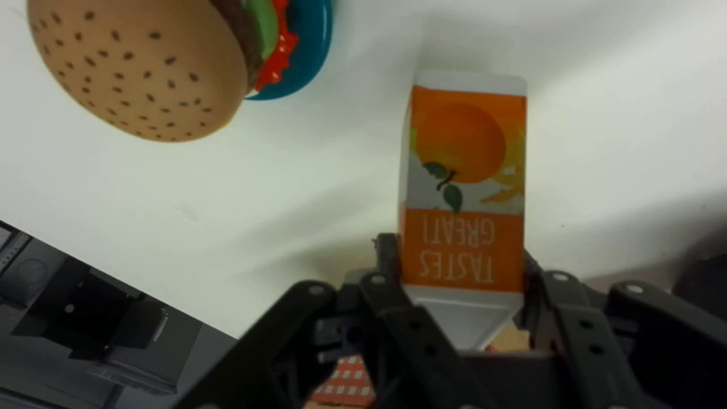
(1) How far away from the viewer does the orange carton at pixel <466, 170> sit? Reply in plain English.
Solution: About 14.1 centimeters.
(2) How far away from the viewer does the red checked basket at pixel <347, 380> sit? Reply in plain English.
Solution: About 26.0 centimeters.
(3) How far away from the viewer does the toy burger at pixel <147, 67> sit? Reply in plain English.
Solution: About 11.8 centimeters.
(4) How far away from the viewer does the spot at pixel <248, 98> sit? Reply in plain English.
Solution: About 19.6 centimeters.
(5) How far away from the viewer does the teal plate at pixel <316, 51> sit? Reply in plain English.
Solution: About 16.7 centimeters.
